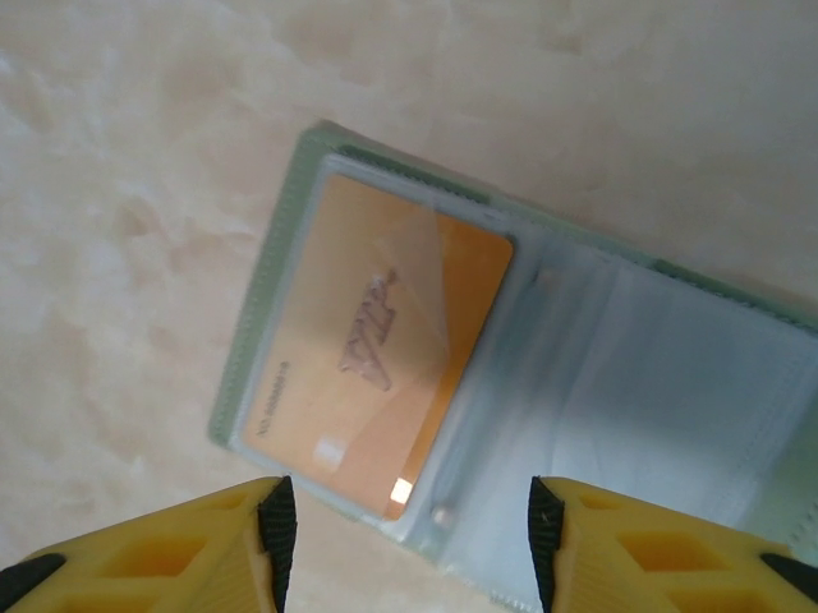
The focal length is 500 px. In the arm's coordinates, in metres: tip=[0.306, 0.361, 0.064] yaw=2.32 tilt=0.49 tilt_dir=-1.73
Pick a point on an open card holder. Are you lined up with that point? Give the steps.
Open card holder: pixel (639, 370)
Where the gripper would land: (462, 431)
Error right in the image: about 0.043 m
Error up in the image: about 0.019 m
Image right, in the arm's axes = (cos(yaw), sin(yaw)) = (cos(2.32), sin(2.32)) = (-0.681, 0.732)
Image up, in the arm's axes = (-sin(yaw), cos(yaw)) = (-0.732, -0.681)
Move = error right * image right + error up * image up = 0.043 * (-0.681, 0.732) + 0.019 * (-0.732, -0.681) = (-0.043, 0.019) m
New position = tip + move = (0.306, 0.361) + (-0.043, 0.019) = (0.263, 0.380) m
Length of the move = sqrt((-0.043)^2 + 0.019^2) = 0.047 m
Lined up (within 0.02 m)? 0.047 >= 0.02, so no
